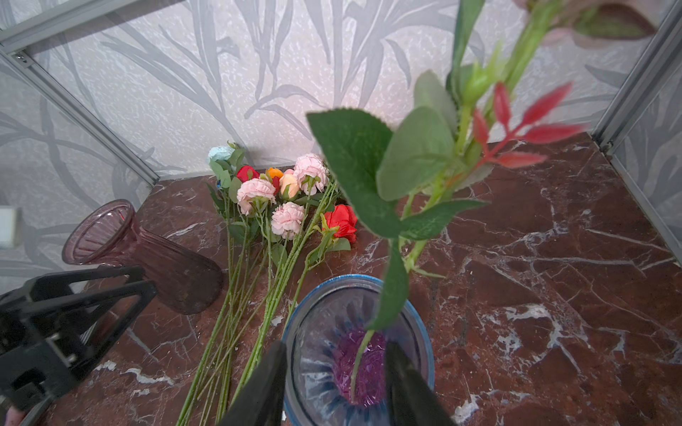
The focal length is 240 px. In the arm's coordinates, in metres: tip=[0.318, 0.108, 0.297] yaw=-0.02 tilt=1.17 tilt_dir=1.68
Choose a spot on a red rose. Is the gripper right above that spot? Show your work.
Red rose: pixel (342, 218)
Going straight down, the gripper lands at: (391, 402)
Offset right in the picture ≈ -0.044 m
Offset up in the picture ≈ 0.251 m
Picture right, in the arm's axes = (cos(yaw), sin(yaw)) = (cos(-0.02), sin(-0.02)) = (1.000, -0.020)
Picture up, in the arm's axes = (-sin(yaw), cos(yaw)) = (0.020, 1.000)
Move = offset right × picture right + offset up × picture up = -0.044 × (1.000, -0.020) + 0.251 × (0.020, 1.000) = (-0.039, 0.252) m
New position = tip + move = (0.318, 0.108) + (-0.039, 0.252) = (0.279, 0.360) m
Distance to move = √((-0.039)² + 0.252²) = 0.255 m
Lined up (within 0.02 m)? 0.255 ≥ 0.02, so no
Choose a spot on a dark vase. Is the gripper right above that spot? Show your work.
Dark vase: pixel (119, 246)
Going straight down, the gripper lands at: (391, 402)
Offset right in the picture ≈ -0.313 m
Offset up in the picture ≈ 0.152 m
Picture right, in the arm's axes = (cos(yaw), sin(yaw)) = (cos(-0.02), sin(-0.02)) = (1.000, -0.020)
Picture up, in the arm's axes = (-sin(yaw), cos(yaw)) = (0.020, 1.000)
Move = offset right × picture right + offset up × picture up = -0.313 × (1.000, -0.020) + 0.152 × (0.020, 1.000) = (-0.310, 0.158) m
New position = tip + move = (0.318, 0.108) + (-0.310, 0.158) = (0.008, 0.266) m
Distance to move = √((-0.310)² + 0.158²) = 0.348 m
Lined up (within 0.02 m)? 0.348 ≥ 0.02, so no
